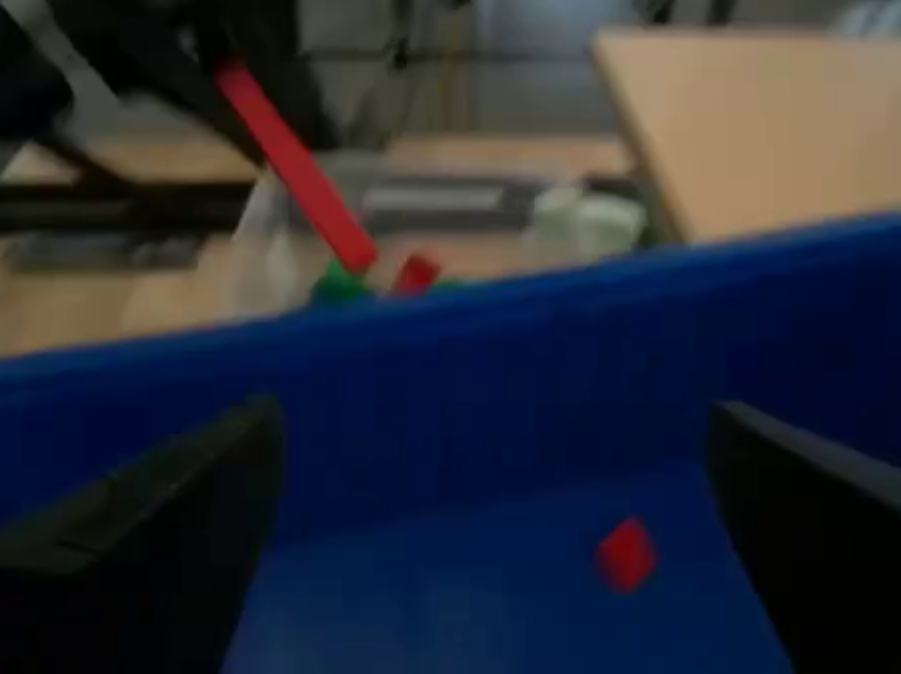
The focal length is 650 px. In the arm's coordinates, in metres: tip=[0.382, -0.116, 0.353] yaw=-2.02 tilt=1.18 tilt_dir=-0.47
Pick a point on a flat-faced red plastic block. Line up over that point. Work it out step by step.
Flat-faced red plastic block: at (627, 553)
Spot straight below the gripper: below the picture
Error right in the picture: about 0.125 m
Error up in the picture: about 0.139 m
Picture right, in the arm's axes = (cos(yaw), sin(yaw)) = (cos(-2.02), sin(-2.02)) = (-0.434, -0.901)
Picture up, in the arm's axes = (-sin(yaw), cos(yaw)) = (0.901, -0.434)
Move = error right * picture right + error up * picture up = 0.125 * (-0.434, -0.901) + 0.139 * (0.901, -0.434) = (0.071, -0.173) m
Goal = tip + move = (0.382, -0.116) + (0.071, -0.173) = (0.453, -0.289) m
Distance to move = sqrt(0.071^2 + (-0.173)^2) = 0.187 m
Lined up already (within 0.02 m)? 0.187 >= 0.02, so no
